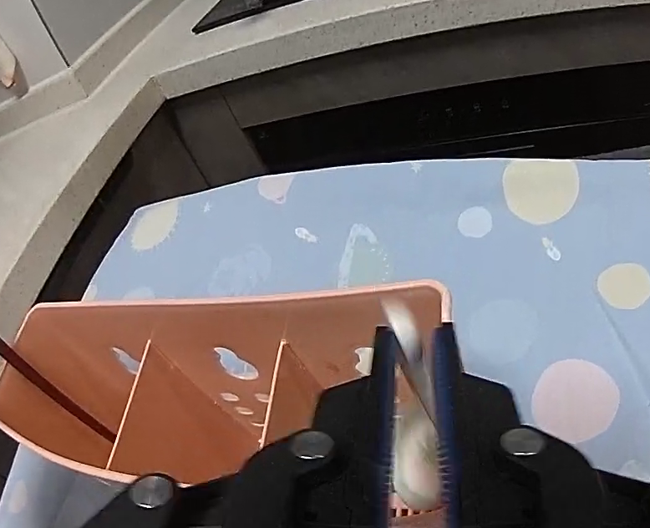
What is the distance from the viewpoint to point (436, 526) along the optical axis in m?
0.147

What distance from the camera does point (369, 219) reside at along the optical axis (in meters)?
0.372

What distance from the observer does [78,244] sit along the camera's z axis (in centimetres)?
51.7

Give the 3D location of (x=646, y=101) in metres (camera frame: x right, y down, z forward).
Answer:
(0.386, -0.194, 0.518)

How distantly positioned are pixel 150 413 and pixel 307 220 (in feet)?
0.742

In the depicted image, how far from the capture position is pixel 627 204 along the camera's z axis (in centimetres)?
29.1

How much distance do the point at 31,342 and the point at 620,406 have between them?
283 mm

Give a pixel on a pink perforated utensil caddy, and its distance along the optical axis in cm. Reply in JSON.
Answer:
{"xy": [209, 390], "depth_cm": 22.3}

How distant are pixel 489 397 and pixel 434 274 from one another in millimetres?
242

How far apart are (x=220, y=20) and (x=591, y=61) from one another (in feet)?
1.641

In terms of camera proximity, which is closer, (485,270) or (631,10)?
(485,270)

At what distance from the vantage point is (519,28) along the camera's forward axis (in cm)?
48.8

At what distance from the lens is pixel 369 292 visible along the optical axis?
0.498 ft

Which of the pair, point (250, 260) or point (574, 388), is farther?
point (250, 260)

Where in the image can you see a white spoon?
[416, 464]

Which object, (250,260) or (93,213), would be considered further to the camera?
(93,213)

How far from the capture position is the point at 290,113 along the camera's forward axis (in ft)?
2.133

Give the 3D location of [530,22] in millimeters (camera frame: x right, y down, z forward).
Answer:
(214, -258, 480)

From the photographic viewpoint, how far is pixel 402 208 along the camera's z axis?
1.191 feet
